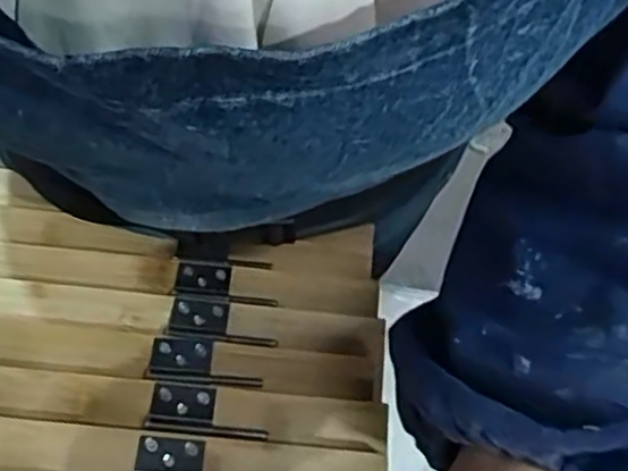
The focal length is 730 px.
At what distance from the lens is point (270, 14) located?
0.158 metres

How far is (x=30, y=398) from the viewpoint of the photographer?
336mm

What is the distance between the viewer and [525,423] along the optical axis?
200 millimetres

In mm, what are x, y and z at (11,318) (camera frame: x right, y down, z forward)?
(-160, 44, 373)

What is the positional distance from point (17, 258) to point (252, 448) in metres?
0.180

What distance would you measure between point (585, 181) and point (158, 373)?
8.33 inches

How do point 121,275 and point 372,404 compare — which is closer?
point 372,404

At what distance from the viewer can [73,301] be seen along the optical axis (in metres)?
0.378

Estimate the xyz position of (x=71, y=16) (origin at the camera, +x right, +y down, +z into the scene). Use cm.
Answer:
(-5.5, -5.0, 16.2)

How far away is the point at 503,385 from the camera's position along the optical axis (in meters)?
0.232

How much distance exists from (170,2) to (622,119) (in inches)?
6.61

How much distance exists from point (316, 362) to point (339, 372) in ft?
0.041

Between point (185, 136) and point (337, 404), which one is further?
point (337, 404)

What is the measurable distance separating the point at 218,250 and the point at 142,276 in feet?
0.155

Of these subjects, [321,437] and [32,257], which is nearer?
[321,437]

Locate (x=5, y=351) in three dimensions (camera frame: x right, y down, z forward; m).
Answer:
(-0.158, 0.059, 0.360)

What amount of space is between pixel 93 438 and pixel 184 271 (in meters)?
0.112

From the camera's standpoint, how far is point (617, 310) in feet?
0.790

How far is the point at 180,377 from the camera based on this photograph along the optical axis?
35.1 centimetres

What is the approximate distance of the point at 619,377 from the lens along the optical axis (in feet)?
0.759

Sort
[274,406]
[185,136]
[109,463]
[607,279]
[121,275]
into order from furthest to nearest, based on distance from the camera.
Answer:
1. [121,275]
2. [274,406]
3. [109,463]
4. [607,279]
5. [185,136]

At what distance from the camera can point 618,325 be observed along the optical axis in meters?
0.235

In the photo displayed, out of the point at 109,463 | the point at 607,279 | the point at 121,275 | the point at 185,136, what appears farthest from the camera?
the point at 121,275
